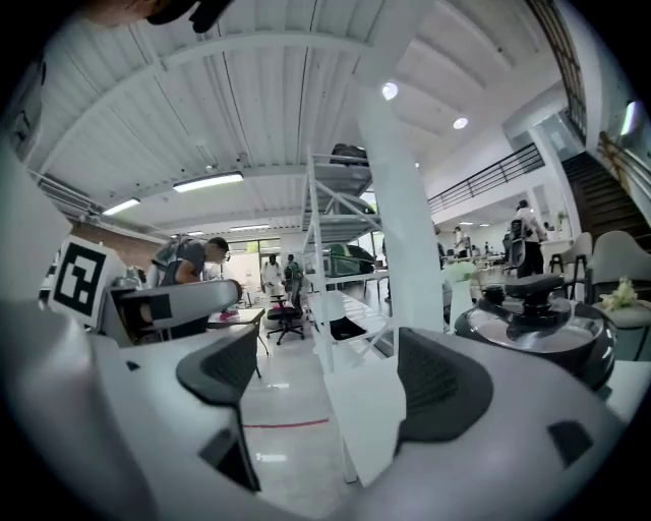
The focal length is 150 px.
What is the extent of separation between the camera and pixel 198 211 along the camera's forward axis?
10.902ft

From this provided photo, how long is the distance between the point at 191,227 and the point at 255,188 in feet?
9.047

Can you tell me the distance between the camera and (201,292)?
0.106 m

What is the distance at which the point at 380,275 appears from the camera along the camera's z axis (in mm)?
1034

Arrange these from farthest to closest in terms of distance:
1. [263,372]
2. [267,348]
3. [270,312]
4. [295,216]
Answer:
1. [295,216]
2. [270,312]
3. [267,348]
4. [263,372]

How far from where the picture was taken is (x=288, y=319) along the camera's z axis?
2.367 metres

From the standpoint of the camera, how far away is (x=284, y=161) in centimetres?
228.6

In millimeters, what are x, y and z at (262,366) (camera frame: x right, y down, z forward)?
(-762, 1402, 1582)

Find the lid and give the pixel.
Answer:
(534, 320)

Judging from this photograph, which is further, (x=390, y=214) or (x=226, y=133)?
(x=226, y=133)

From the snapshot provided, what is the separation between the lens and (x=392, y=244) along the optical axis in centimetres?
90.1

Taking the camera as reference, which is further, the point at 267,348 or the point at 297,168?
the point at 297,168

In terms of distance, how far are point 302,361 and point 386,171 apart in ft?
7.102

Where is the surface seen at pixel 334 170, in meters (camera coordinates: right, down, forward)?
(0.076, -0.659, 1.127)

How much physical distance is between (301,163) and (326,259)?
209.8cm

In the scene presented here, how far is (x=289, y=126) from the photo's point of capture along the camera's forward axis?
161.7 centimetres

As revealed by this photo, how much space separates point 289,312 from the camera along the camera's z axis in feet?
7.768

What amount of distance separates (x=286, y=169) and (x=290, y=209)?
1.878 m
